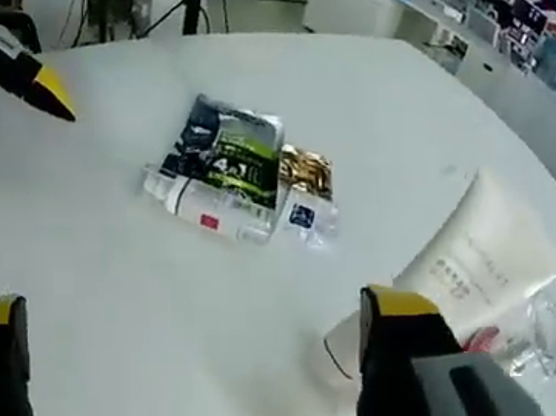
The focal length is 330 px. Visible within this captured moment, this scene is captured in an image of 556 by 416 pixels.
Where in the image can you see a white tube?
(485,244)

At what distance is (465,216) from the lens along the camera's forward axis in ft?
0.398

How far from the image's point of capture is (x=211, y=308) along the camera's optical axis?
0.234 meters

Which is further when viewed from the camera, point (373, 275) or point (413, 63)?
point (413, 63)

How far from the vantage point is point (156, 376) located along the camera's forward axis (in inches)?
7.41

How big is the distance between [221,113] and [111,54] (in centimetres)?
21.0

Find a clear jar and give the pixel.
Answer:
[530,333]

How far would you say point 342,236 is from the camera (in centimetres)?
32.2

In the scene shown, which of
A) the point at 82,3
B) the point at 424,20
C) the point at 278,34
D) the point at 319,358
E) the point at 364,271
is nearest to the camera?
the point at 319,358

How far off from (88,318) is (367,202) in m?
0.301

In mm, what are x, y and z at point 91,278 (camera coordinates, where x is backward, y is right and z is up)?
(-210, -135, -58)

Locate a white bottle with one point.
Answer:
(353, 348)

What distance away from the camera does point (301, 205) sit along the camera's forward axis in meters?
0.326

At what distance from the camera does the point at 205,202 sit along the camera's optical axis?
10.17 inches

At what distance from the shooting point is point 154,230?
25.6cm

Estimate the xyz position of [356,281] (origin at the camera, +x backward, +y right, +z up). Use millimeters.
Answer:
(-294, 75, -69)

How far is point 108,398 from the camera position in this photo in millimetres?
166

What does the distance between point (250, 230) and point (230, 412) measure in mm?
144

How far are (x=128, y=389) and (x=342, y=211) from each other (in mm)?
260

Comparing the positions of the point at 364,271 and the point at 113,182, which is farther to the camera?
the point at 364,271
